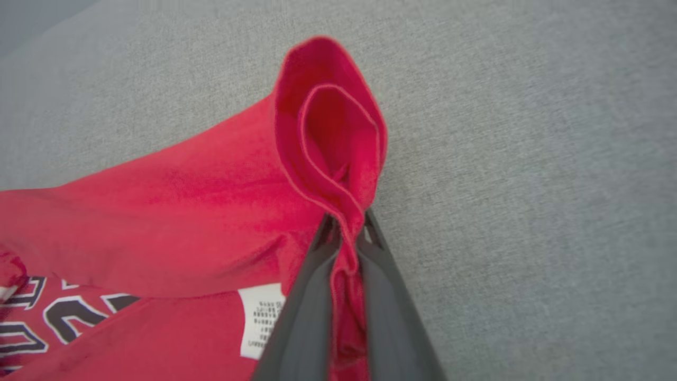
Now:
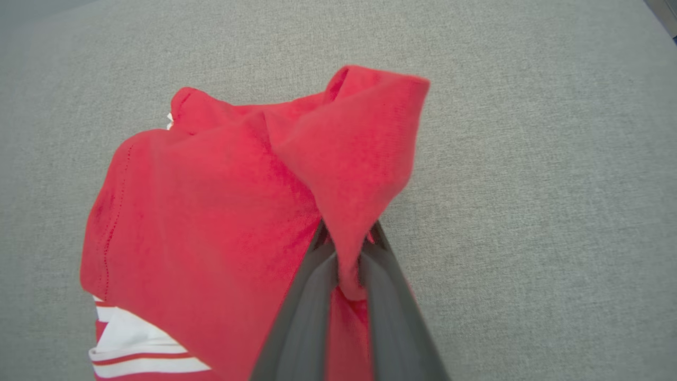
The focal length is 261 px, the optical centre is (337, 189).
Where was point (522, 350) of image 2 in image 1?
[537, 295]
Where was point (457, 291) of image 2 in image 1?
[441, 235]
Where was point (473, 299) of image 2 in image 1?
[463, 241]
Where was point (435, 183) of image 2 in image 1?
[397, 115]
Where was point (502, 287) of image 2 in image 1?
[498, 220]
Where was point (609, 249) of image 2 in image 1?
[626, 153]
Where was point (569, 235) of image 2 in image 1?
[573, 144]
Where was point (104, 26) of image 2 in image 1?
[57, 43]
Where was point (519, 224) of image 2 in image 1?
[507, 142]
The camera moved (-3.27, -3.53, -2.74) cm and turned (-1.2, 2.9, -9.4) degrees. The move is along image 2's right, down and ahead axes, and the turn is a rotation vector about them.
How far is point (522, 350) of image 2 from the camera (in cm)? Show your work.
In image 1: (537, 295)
Lens distortion: too large to triangulate
Depth: about 14.9 cm
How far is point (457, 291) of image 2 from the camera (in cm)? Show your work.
In image 1: (441, 235)
Lens distortion: small
With the camera's turn undone = (441, 235) rotated by (1.2, -2.9, 9.4) degrees = (417, 244)
Disparity in y = 244 - 291 = -47 px
Pixels from centre = 244 - 189 = 55 px
Depth = (focal length * move down - pixels from centre * move ahead) / disparity = (261 * (-3.53) - 55 * (-2.74)) / (-47) = (-921.33 - (-150.7)) / (-47) = -770.63 / (-47) = 16.4 cm
